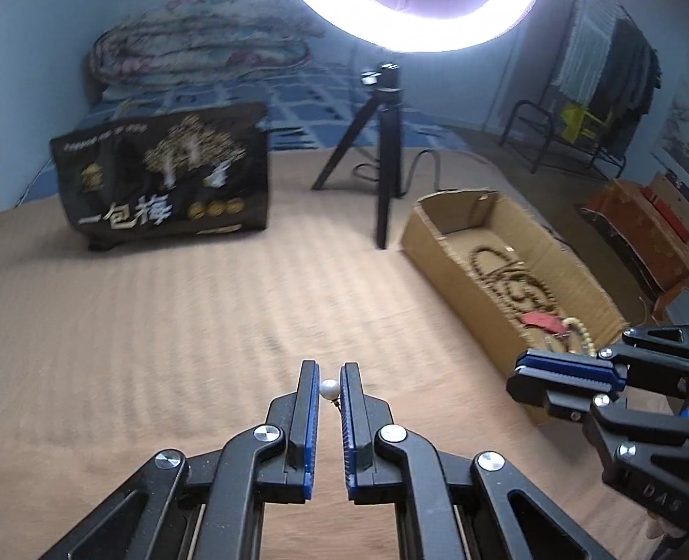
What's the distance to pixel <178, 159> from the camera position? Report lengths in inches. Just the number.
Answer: 10.3
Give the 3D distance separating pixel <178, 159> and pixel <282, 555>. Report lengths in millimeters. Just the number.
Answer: 342
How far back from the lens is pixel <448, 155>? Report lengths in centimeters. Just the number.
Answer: 60.3
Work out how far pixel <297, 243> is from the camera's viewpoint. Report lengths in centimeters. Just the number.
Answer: 34.6
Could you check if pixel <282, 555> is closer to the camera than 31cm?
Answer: yes
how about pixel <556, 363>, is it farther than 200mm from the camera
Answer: no
